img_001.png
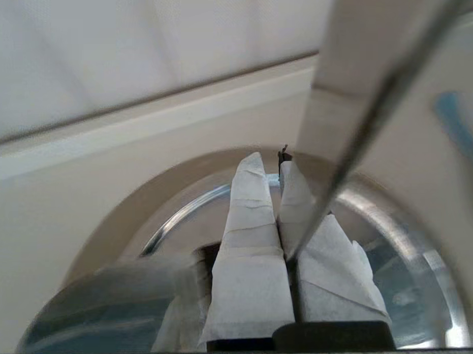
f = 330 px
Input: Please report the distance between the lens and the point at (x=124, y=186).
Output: around 11.6 inches
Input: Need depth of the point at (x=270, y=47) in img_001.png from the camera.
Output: around 11.5 inches
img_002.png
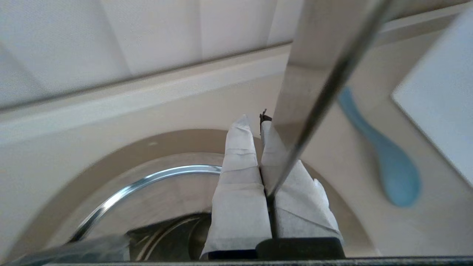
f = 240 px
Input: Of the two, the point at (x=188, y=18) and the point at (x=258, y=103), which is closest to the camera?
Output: the point at (x=188, y=18)
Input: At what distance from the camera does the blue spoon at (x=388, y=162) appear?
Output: around 9.9 inches
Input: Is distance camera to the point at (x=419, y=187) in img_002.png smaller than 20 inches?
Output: yes
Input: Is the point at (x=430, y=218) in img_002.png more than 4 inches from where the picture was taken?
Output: yes
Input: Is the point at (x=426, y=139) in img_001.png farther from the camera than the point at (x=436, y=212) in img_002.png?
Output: yes
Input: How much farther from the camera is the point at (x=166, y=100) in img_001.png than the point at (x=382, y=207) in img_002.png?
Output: 2.4 inches
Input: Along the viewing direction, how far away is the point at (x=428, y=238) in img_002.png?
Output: around 8.8 inches
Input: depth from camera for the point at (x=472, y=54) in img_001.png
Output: around 12.6 inches
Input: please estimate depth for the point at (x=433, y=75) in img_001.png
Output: around 12.4 inches
